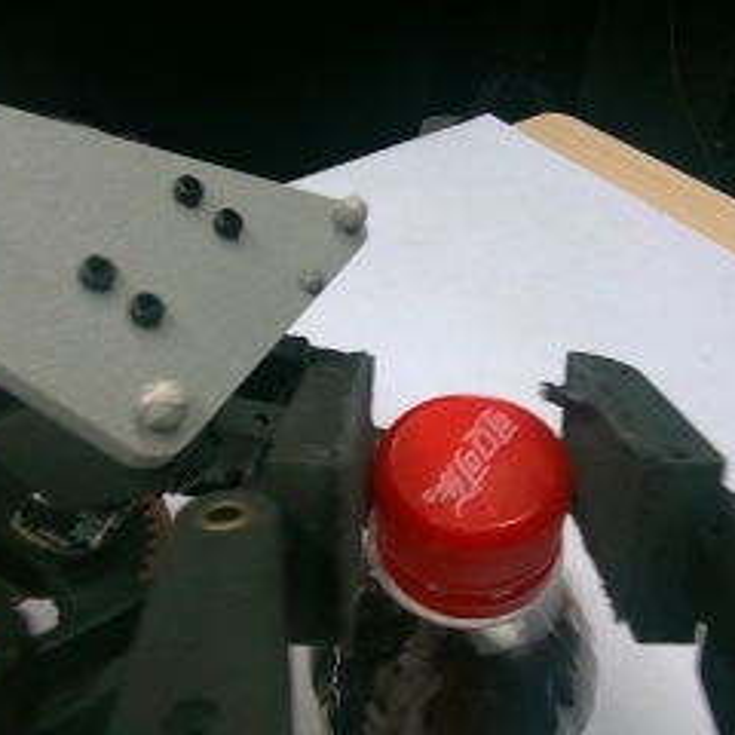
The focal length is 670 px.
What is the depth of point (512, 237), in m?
0.483
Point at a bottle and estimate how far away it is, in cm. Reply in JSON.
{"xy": [467, 659], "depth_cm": 12.0}
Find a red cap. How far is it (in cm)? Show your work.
Position in the image: (470, 463)
Edge pixels: (471, 396), (471, 617)
Size in the image = 617 - 396 = 221 px
Actual size: about 3.7 cm
Distance from the camera = focal length * actual size / size in the image = 670 * 3.7 / 221 = 11.2 cm
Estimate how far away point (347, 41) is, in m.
1.277
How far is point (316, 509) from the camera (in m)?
0.088
